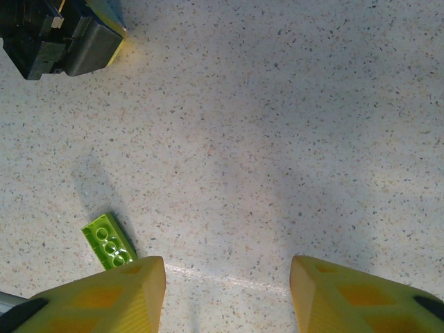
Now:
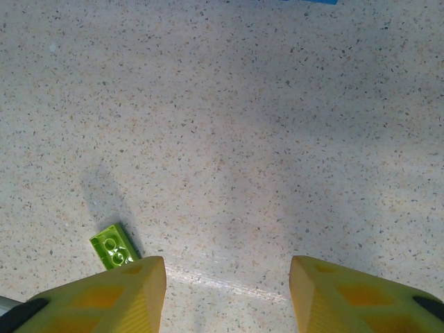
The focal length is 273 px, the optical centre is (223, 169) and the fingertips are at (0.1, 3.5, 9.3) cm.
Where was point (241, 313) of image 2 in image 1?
[236, 300]
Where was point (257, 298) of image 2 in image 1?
[252, 284]
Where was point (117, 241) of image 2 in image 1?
[109, 231]
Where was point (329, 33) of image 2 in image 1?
[317, 14]
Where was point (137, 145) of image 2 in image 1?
[127, 133]
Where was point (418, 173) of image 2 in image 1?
[410, 152]
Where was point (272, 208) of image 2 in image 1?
[264, 192]
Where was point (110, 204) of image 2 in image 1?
[101, 193]
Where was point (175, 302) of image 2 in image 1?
[169, 291]
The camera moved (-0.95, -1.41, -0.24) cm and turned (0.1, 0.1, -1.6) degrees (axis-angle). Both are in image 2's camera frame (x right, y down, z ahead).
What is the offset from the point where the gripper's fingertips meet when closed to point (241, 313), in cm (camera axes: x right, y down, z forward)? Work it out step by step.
In image 1: (236, 300)
Lens distortion: small, but the shift is too small to rely on once the turn is undone
Depth by eye ~ 26.9 cm
Right of the camera ~ 1.9 cm
Down from the camera ~ 14.4 cm
From the fingertips = (right, down, depth) - fingertips = (1.9, 14.4, 26.9) - (0.1, 3.5, 9.3) = (1.8, 10.9, 17.6) cm
Between the fingers? no
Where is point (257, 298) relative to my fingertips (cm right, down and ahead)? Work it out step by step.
In image 1: (252, 284)
Lens distortion: small
Corrected for the turn = (252, 284) rotated by (-0.1, -0.1, 1.6) degrees = (248, 285)
Disparity in y = 285 - 298 = -13 px
Pixels from centre = 285 - 169 = 116 px
Depth = (focal length * move down - pixels from centre * move ahead) / disparity = (273 * (-1.41) - 116 * (-0.24)) / (-13) = (-384.93 - (-27.84)) / (-13) = -357.09 / (-13) = 27.5 cm
Right of the camera ~ 3.5 cm
Down from the camera ~ 13.2 cm
From the fingertips = (right, down, depth) - fingertips = (3.5, 13.2, 27.5) - (0.1, 3.5, 9.3) = (3.4, 9.7, 18.2) cm
Between the fingers? no
